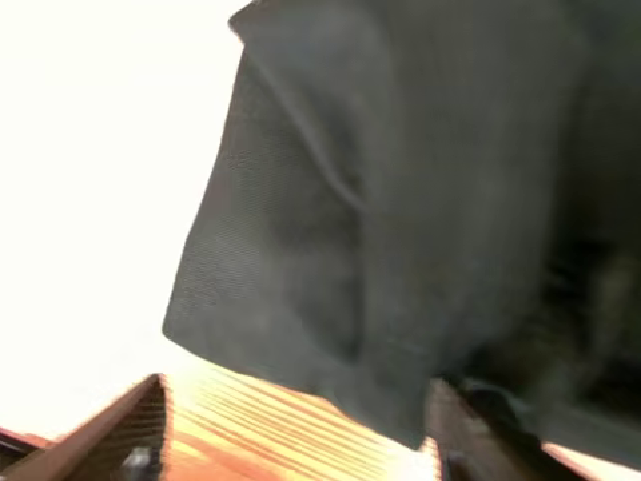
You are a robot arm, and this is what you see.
<question>Where's the dark cloth at <460, 227> relative to you, gripper frame, all three ways?
[a] left 5.2 cm, up 1.4 cm, forward 6.0 cm
[b] right 5.2 cm, up 1.4 cm, forward 6.0 cm</question>
<answer>[b] right 5.2 cm, up 1.4 cm, forward 6.0 cm</answer>
